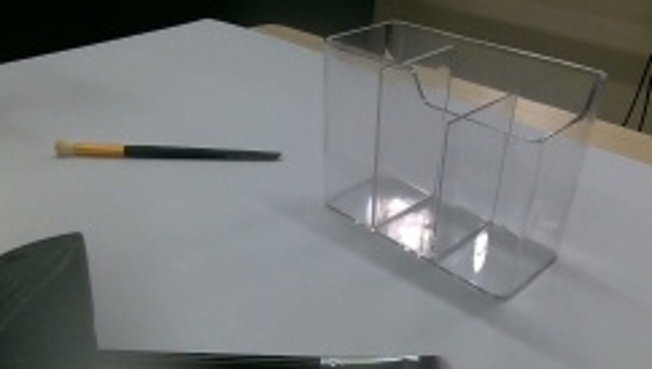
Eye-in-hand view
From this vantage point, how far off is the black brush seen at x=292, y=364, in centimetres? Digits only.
23.7
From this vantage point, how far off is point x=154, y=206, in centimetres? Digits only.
35.3
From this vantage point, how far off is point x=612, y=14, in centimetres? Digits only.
141.0
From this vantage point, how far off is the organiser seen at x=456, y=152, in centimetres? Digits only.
26.3
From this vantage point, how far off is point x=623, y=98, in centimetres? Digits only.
145.8
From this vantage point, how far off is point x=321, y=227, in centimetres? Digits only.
33.5
